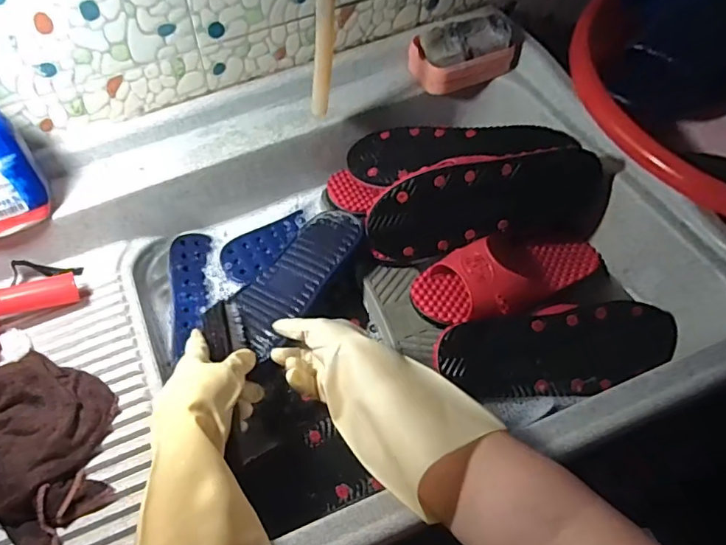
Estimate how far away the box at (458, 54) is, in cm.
63.8
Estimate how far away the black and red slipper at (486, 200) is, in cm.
59.1
